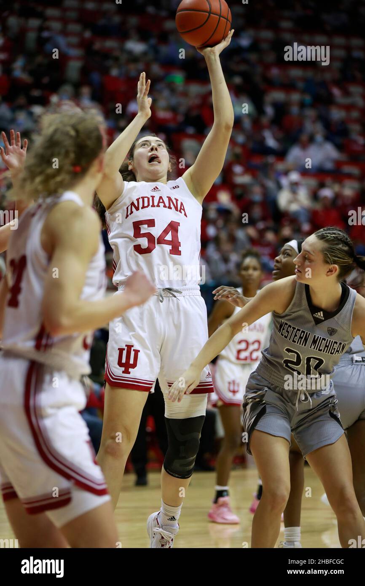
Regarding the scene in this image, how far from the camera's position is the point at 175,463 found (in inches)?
154

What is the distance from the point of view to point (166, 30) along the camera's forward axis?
16375 mm

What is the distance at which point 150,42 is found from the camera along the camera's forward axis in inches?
617

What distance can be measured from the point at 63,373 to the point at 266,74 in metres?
15.9

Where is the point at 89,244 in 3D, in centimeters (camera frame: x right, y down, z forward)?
(-30, -16, 226)

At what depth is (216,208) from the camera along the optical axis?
12.6 metres

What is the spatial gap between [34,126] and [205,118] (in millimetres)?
4402

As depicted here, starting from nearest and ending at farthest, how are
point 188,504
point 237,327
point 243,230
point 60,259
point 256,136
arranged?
point 60,259
point 237,327
point 188,504
point 243,230
point 256,136

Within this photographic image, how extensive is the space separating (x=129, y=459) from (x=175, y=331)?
4642 millimetres

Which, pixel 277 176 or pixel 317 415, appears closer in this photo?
pixel 317 415

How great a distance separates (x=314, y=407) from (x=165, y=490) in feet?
3.27

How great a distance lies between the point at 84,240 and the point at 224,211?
10.5 meters

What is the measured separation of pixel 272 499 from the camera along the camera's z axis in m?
3.31

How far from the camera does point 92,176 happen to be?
248 cm

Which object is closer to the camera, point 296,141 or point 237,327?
point 237,327

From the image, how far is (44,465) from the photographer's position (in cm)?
225

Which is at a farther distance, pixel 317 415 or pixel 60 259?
pixel 317 415

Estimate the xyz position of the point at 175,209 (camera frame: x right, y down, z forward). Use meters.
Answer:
(-0.04, -0.48, 4.00)

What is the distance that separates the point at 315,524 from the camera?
18.7ft

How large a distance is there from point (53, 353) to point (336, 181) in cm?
1355

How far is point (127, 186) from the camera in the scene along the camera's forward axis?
4.02 metres

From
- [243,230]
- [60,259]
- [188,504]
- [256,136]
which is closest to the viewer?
[60,259]

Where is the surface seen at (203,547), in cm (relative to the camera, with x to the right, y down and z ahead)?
(15, 173, 477)
